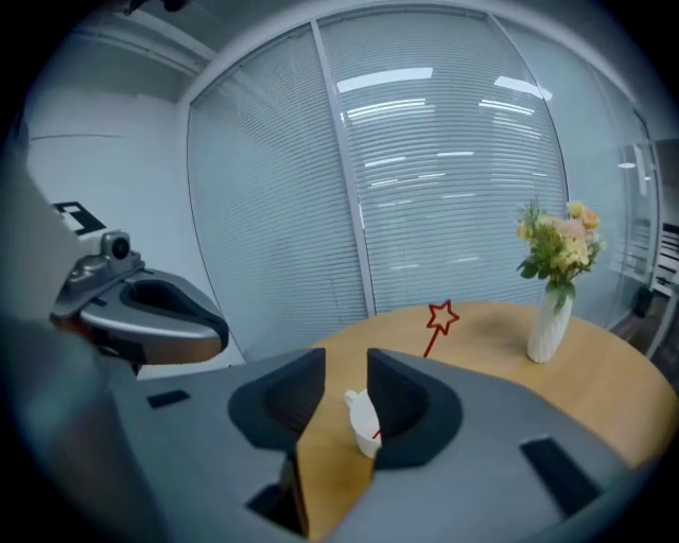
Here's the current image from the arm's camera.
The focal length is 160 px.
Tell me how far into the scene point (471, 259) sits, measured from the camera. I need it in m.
0.553 m.
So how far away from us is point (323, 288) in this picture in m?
0.732 m.
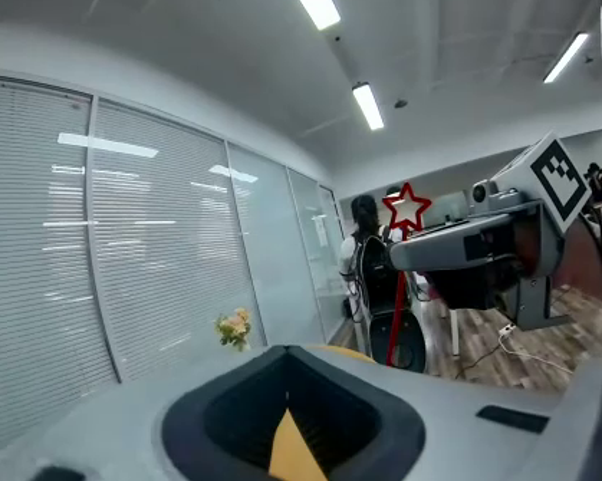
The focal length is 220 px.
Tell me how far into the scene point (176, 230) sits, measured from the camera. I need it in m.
1.169 m.
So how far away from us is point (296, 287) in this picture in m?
2.229 m.
